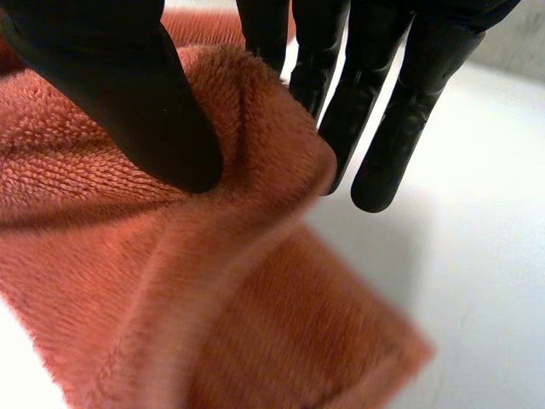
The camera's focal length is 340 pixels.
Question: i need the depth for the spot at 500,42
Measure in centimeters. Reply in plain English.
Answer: In camera coordinates, the spot at 500,42 has a depth of 50.0 cm.

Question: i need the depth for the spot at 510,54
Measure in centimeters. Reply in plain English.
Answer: In camera coordinates, the spot at 510,54 has a depth of 49.9 cm.

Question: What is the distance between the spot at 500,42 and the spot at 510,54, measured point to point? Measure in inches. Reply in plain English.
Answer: Between the spot at 500,42 and the spot at 510,54, the distance is 1.0 in.

